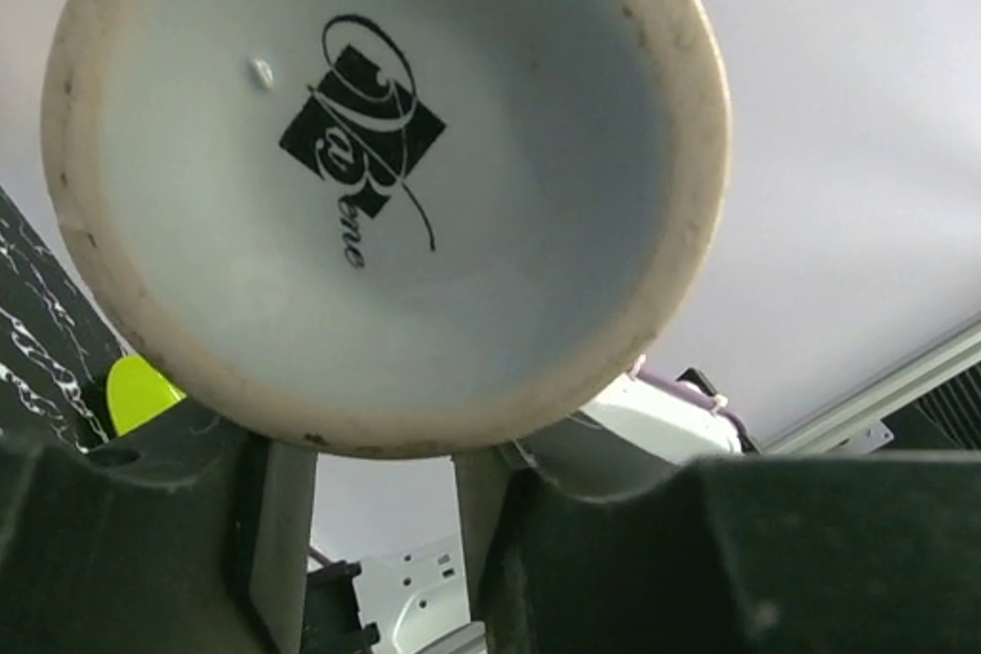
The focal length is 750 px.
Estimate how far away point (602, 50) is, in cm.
6.9
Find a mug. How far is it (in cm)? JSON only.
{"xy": [387, 96], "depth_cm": 7.7}
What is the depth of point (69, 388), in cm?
64.1
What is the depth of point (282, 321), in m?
0.081
